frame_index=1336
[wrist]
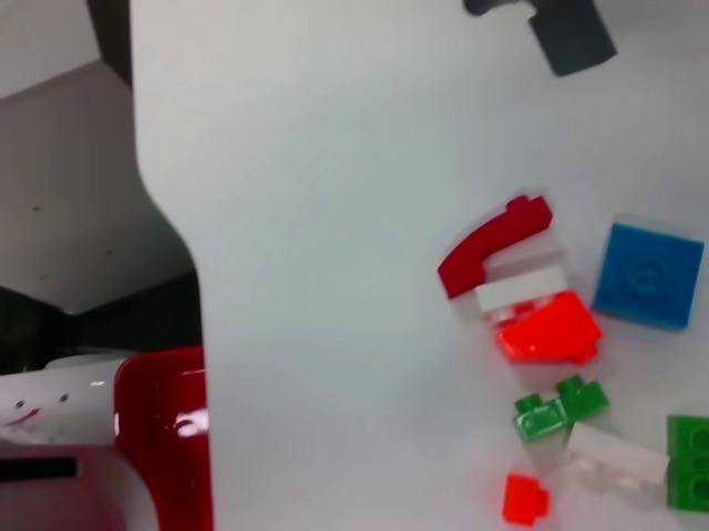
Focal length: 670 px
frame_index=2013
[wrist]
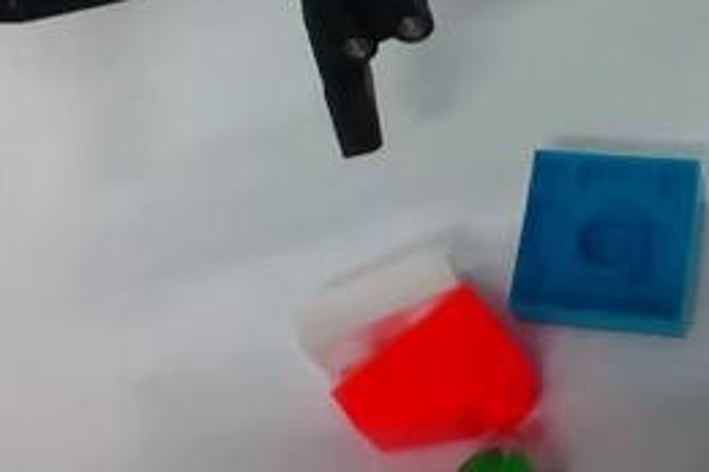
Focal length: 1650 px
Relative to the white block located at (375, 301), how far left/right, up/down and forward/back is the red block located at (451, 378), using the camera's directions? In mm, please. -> 14 mm right; 12 mm down; 10 mm back
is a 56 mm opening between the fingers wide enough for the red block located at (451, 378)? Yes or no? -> Yes
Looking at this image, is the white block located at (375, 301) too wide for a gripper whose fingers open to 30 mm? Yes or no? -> No
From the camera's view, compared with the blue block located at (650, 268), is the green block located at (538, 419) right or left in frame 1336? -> Left
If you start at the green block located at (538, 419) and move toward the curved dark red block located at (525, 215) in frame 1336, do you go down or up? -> Up
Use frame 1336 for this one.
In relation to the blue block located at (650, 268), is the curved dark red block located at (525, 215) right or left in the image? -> Left
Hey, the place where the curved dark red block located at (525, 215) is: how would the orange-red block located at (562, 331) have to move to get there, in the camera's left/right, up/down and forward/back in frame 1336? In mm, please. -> 10 mm left; 42 mm up; 13 mm forward
